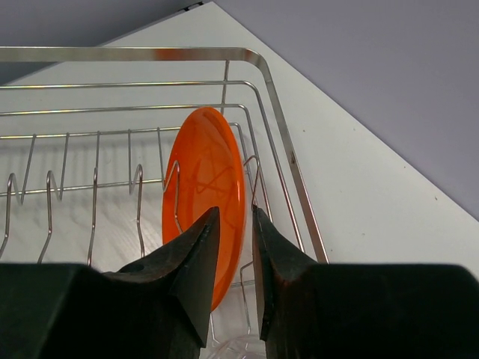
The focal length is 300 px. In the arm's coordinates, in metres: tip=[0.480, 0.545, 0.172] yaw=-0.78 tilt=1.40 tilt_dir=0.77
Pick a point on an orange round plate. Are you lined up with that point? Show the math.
Orange round plate: pixel (205, 151)
Going straight down, the gripper lands at: (232, 224)
Error right in the picture ≈ -0.019 m
Error up in the picture ≈ 0.063 m
Picture right, in the arm's axes = (cos(yaw), sin(yaw)) = (cos(-0.78), sin(-0.78)) = (0.711, -0.703)
Picture up, in the arm's axes = (-sin(yaw), cos(yaw)) = (0.703, 0.711)
Move = error right * picture right + error up * picture up = -0.019 * (0.711, -0.703) + 0.063 * (0.703, 0.711) = (0.031, 0.058) m
New position = tip + move = (0.480, 0.545) + (0.031, 0.058) = (0.511, 0.603) m
Length of the move = sqrt(0.031^2 + 0.058^2) = 0.066 m
Lined up (within 0.02 m)? 0.066 >= 0.02, so no
